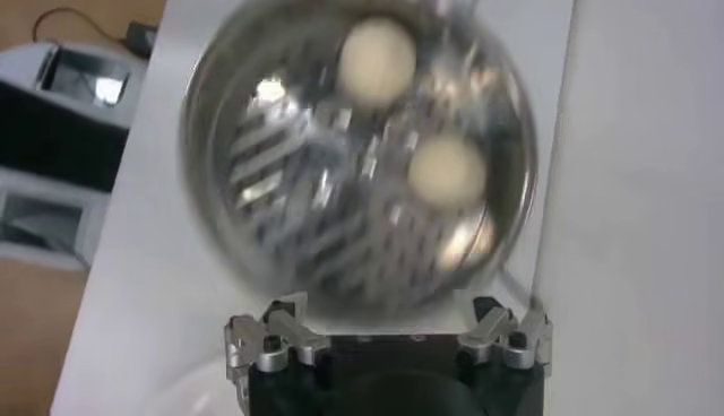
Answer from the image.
Depth estimate for point (376, 193), please. No need to be exact. Don't use digits.
Answer:
Thirty-eight centimetres
Camera-to-point (602, 159) range? No need to be exact. Don't use digits.
Answer:
Fifty-one centimetres
Quick one: point (494, 330) or point (80, 242), which is farther out from the camera?
Answer:
Point (80, 242)
